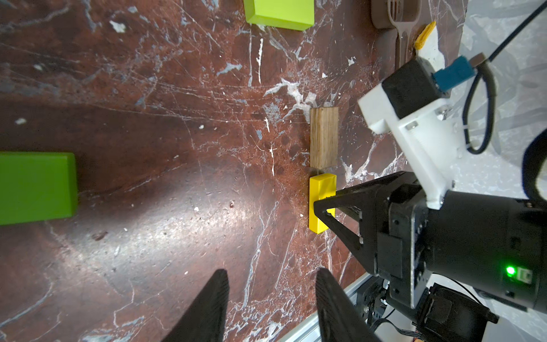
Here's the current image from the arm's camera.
Q: if the hand moves 3 centimeters straight ahead, does it still fall short of the lime green block near (x=52, y=196)
A: No.
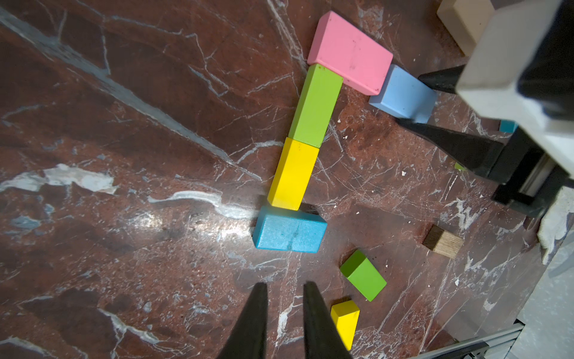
Q: if the hand moves 20 centimeters straight ahead, does it still fall short of the green block near (x=323, y=83)
A: No.
